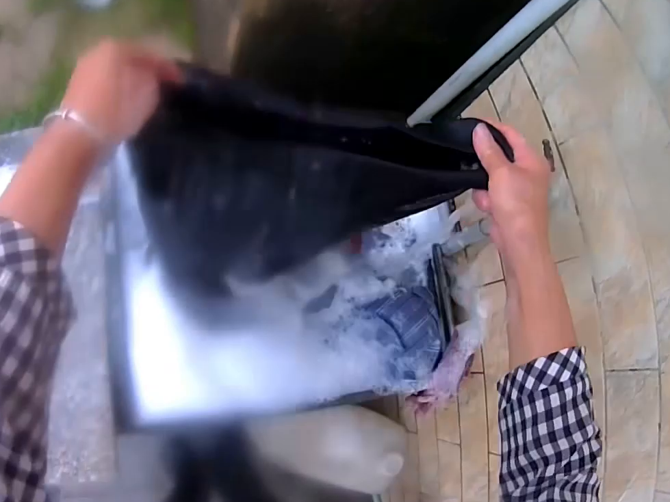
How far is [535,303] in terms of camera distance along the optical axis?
328 mm

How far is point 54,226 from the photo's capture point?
217 millimetres

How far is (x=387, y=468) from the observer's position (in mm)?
858

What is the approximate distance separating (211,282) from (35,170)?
0.398 metres

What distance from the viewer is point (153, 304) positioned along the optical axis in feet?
1.873

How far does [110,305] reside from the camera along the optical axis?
55.6 cm

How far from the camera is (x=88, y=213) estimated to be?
625mm

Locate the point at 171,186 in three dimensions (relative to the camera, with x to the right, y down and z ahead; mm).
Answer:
(-158, -68, 393)

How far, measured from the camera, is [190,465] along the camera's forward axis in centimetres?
102.5

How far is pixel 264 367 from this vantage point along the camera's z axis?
1.919ft

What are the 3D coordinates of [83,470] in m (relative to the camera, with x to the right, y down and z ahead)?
(-0.307, 0.275, 0.407)

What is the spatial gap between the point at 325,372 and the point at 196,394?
0.194 m

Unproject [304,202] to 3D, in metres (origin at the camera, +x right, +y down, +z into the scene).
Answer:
(-0.032, -0.051, 0.452)

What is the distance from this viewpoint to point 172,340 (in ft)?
1.840

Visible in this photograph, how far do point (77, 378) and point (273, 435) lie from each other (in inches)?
22.42
